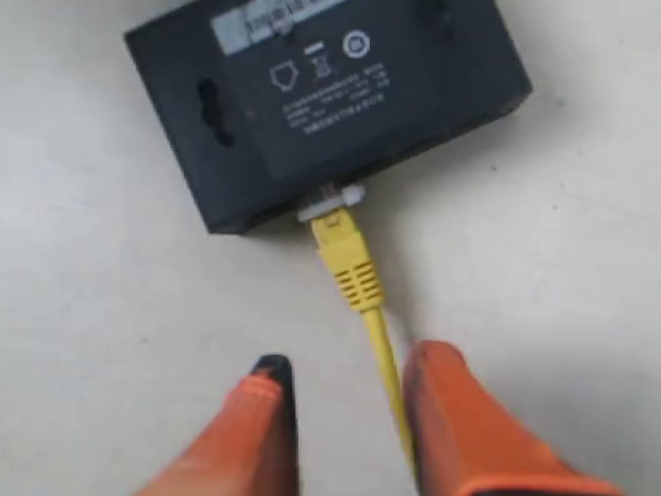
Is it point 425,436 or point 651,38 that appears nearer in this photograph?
point 425,436

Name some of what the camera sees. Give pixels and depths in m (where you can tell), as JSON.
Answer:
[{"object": "yellow ethernet cable", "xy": [356, 272]}, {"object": "black network box", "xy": [326, 84], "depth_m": 0.144}]

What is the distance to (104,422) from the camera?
0.587 ft

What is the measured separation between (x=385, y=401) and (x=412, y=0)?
0.102m

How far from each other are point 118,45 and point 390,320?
0.355 ft

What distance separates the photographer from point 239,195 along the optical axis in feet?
0.485

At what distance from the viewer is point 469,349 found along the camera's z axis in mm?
164

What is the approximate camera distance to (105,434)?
0.179 m

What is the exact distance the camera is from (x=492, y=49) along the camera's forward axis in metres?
0.138

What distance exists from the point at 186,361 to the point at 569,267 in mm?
107

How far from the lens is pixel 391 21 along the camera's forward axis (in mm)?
141

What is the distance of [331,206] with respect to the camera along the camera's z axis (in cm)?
15.1

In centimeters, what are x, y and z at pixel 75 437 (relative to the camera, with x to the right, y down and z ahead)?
(-7.2, 5.4, 18.0)

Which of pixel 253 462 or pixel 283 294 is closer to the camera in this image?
pixel 253 462

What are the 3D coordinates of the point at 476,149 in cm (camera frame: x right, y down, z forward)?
(3.9, -2.6, 16.3)

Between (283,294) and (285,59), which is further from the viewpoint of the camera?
(283,294)

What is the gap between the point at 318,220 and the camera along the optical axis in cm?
15.4

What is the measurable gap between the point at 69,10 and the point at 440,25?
0.107 meters
